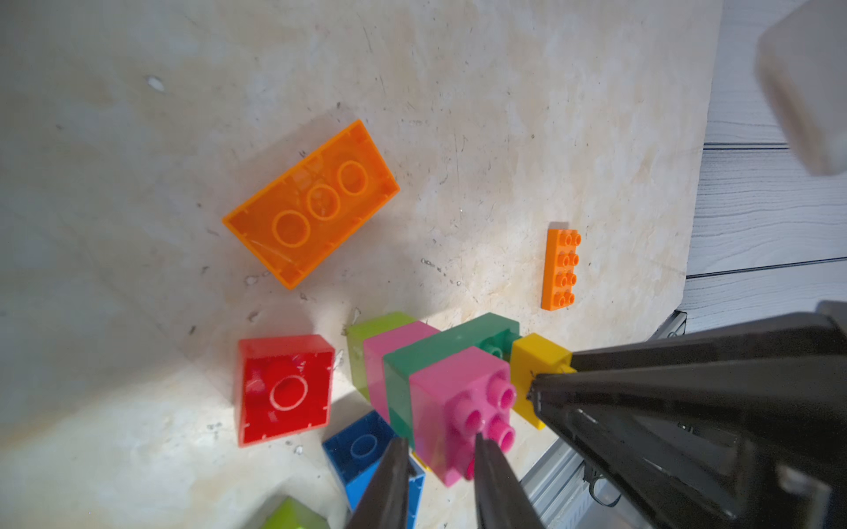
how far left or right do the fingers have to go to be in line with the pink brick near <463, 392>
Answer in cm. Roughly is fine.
Right 1 centimeter.
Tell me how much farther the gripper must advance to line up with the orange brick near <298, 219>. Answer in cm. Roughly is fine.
Approximately 5 centimeters.
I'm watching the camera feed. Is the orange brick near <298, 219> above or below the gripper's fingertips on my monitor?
In the 2D image, the orange brick near <298, 219> is above the gripper's fingertips.
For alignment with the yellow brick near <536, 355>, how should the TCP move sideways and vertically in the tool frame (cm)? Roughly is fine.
Right 4 centimeters; up 1 centimeter.
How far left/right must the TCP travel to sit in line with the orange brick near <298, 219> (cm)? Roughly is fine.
Left 5 centimeters.
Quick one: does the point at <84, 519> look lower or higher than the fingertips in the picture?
The point at <84, 519> is lower in the picture.
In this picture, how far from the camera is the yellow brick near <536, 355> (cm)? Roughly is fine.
Approximately 12 centimeters.
